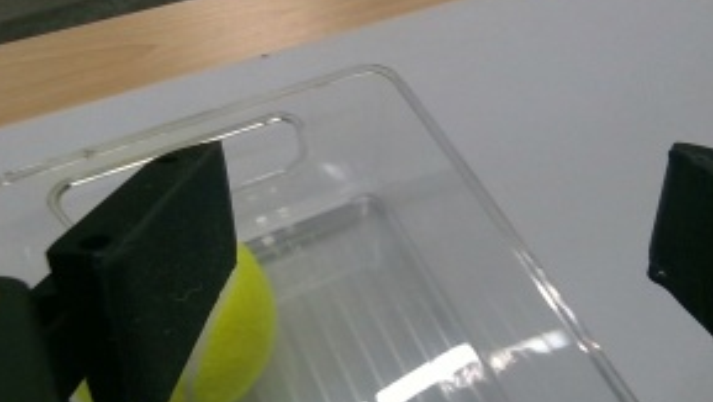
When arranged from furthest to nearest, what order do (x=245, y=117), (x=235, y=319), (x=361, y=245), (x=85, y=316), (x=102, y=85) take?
1. (x=102, y=85)
2. (x=361, y=245)
3. (x=245, y=117)
4. (x=235, y=319)
5. (x=85, y=316)

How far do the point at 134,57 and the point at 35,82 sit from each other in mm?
56

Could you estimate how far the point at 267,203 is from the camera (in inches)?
9.96

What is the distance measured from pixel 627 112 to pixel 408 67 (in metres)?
0.126

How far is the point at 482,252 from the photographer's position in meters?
0.234

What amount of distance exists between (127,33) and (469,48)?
0.220 metres

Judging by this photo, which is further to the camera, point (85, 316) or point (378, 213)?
point (378, 213)

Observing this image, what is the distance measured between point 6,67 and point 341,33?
203mm

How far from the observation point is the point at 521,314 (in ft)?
0.708

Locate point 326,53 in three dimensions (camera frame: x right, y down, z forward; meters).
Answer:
(-0.016, -0.086, 0.318)

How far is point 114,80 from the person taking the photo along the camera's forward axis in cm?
33.9

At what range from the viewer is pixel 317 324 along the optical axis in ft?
0.713

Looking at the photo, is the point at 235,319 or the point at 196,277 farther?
the point at 235,319

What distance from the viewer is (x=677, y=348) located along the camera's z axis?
8.11 inches

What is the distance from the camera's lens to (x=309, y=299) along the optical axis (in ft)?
0.735

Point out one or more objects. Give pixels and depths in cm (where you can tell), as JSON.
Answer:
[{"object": "clear plastic rectangular tray", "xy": [479, 294]}, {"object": "yellow-green tennis ball", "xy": [220, 334], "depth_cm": 15.9}]

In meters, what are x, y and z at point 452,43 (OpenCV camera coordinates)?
(0.059, -0.095, 0.321)

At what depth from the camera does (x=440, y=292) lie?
223 millimetres
